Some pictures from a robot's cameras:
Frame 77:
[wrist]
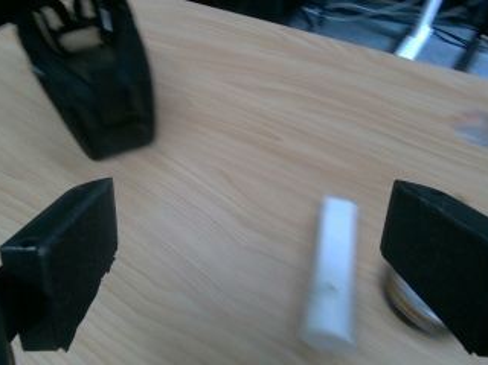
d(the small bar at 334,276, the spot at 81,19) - 0.372 meters
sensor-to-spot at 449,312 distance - 0.076 meters
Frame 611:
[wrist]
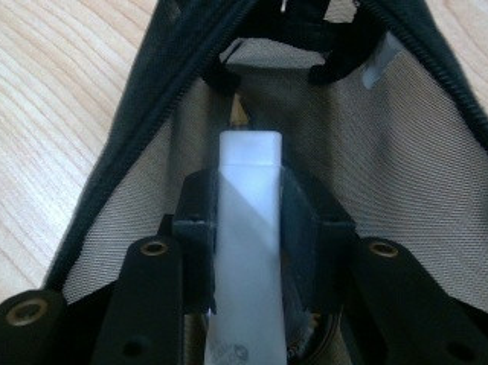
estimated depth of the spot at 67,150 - 0.138 meters
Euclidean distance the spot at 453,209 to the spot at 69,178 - 0.158 meters
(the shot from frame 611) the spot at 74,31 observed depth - 0.148 meters
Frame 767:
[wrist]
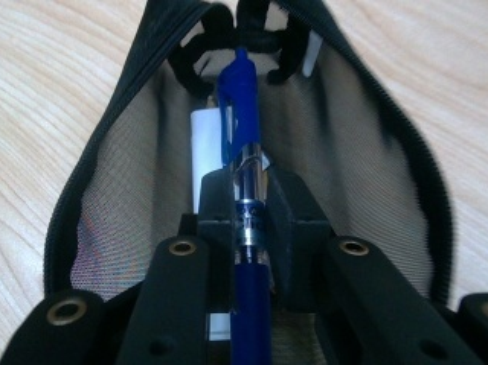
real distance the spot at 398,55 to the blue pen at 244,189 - 0.135 meters
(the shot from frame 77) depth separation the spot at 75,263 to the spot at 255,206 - 0.171 meters
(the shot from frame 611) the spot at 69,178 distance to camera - 0.136 meters
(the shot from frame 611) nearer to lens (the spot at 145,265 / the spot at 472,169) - the spot at 145,265
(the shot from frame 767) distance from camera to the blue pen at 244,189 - 0.105 meters
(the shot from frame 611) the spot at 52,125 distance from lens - 0.140 meters
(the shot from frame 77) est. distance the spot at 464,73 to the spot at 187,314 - 0.360 meters
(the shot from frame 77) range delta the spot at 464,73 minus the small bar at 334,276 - 0.174 meters
